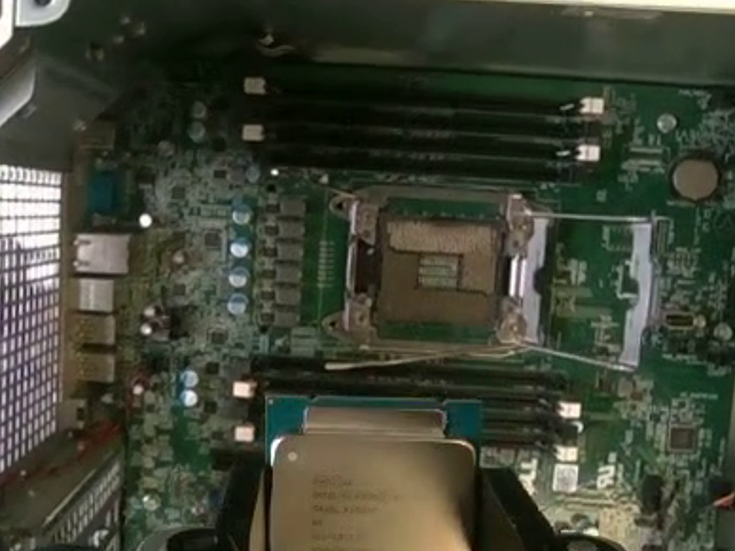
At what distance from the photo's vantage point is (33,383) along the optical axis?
0.282 metres

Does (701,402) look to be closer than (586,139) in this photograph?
No

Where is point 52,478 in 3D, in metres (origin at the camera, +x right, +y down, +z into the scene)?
(-0.126, 0.081, 0.288)

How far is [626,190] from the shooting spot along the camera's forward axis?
1.168ft

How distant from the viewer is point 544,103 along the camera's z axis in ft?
1.138

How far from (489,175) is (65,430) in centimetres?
22.4

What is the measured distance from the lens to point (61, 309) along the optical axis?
1.019 ft

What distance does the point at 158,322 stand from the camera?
1.136ft

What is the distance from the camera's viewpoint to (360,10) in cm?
22.4

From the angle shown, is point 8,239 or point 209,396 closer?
point 8,239

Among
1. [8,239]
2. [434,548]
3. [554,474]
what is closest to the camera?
[434,548]

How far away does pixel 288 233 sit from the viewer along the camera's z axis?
0.343m

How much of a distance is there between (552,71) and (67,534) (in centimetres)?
28.0

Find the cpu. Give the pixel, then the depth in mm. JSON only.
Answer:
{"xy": [374, 527], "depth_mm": 145}

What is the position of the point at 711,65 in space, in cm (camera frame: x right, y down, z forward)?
(13.0, -8.0, 29.2)

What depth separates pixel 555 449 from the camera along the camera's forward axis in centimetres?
35.0

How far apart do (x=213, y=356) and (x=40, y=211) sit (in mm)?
108

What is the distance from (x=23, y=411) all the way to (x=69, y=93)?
0.397 feet
